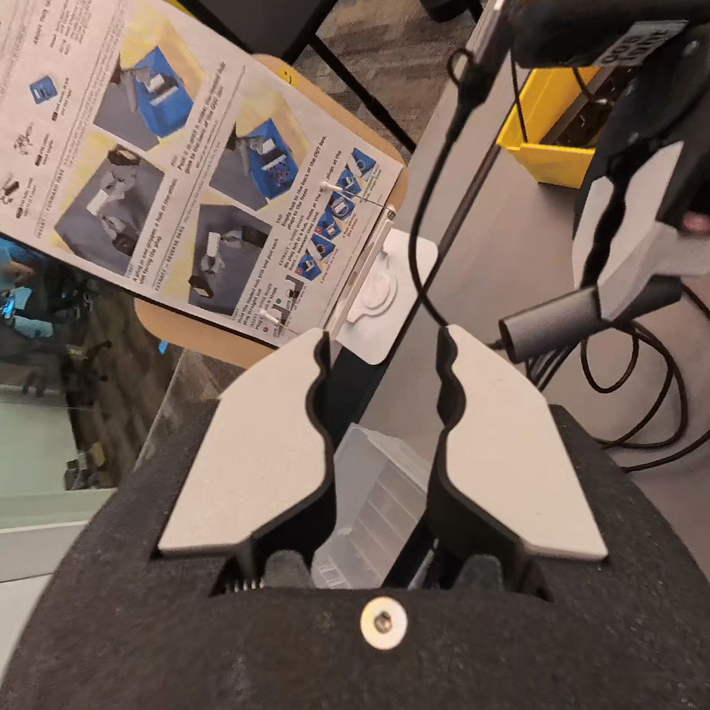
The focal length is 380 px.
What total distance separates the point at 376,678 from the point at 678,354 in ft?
1.502

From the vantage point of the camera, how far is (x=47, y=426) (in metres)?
4.283

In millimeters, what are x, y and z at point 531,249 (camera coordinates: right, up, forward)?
(241, 141, 490)

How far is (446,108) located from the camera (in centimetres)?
65.1

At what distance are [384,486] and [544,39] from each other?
535mm

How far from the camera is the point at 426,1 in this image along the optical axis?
1727 millimetres

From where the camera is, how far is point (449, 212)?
0.600 meters

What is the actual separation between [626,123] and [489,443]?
249 millimetres

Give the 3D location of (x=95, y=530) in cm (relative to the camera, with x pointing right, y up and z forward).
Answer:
(-4.2, -2.9, 6.8)

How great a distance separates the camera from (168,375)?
10.198 feet

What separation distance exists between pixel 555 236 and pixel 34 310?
5897 mm

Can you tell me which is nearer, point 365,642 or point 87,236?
point 365,642

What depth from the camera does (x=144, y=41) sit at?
40.2 cm

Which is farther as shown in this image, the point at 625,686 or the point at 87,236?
the point at 87,236

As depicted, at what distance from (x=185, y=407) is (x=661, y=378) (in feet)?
9.318

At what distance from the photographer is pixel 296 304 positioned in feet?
1.665

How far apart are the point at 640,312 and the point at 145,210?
18.58 inches

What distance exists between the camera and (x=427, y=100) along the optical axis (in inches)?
67.61

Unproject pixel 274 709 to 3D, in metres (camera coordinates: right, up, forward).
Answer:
(-0.009, -0.039, 0.043)

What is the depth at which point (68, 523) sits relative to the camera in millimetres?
2815
